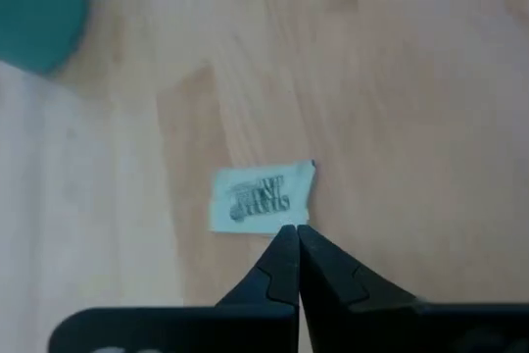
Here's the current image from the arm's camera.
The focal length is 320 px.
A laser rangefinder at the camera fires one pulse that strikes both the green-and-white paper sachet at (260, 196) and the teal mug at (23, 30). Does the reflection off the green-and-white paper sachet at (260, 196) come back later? No.
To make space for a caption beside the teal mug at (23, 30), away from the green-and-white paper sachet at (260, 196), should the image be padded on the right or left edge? Left.
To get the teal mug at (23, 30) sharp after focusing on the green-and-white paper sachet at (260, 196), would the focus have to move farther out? Yes.
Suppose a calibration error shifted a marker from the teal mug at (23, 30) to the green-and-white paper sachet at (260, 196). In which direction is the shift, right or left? Right.
